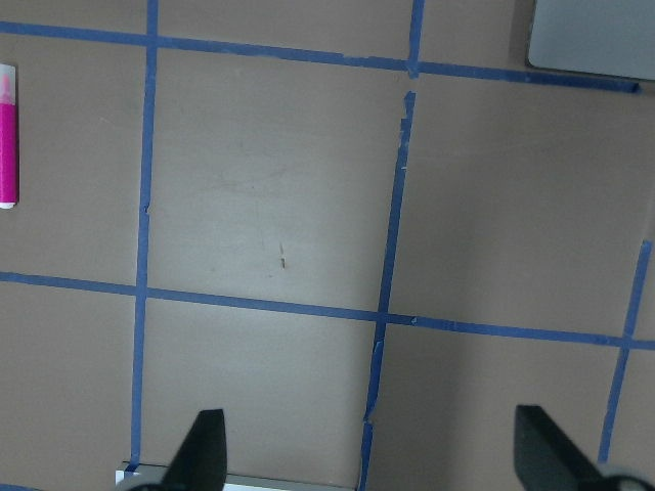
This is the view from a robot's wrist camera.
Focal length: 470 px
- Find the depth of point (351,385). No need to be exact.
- Roughly 483 mm from the viewpoint.
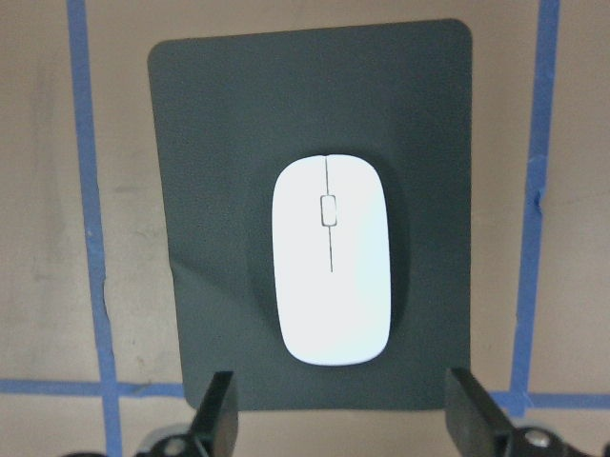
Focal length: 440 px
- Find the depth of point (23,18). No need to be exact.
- Roughly 231 mm from the viewpoint.
